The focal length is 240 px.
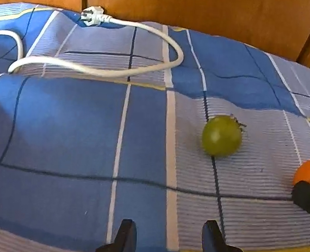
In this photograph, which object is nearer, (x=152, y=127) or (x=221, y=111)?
(x=152, y=127)

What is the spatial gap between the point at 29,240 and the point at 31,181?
0.141 feet

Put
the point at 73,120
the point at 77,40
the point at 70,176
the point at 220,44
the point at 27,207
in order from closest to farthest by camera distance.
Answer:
1. the point at 27,207
2. the point at 70,176
3. the point at 73,120
4. the point at 77,40
5. the point at 220,44

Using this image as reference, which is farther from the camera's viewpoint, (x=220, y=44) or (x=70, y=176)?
(x=220, y=44)

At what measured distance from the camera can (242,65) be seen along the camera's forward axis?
0.289 m

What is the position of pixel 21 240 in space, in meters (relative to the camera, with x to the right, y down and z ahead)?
(-0.085, 0.067, 0.119)

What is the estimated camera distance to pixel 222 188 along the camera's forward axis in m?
0.168

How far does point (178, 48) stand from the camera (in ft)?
0.942

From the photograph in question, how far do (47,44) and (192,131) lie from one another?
0.205 metres

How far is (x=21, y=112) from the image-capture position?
18.3 centimetres

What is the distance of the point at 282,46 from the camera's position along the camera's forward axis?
0.365 metres

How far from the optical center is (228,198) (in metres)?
0.163

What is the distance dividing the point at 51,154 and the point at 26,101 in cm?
5.9

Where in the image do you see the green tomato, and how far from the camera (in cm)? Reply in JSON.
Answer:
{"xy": [221, 135], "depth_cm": 17.6}

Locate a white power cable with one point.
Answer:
(99, 70)

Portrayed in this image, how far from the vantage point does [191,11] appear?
337mm

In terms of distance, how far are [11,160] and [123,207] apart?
95 mm

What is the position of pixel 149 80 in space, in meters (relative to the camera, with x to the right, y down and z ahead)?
(-0.006, -0.046, 0.237)

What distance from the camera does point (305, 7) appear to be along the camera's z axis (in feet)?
1.006
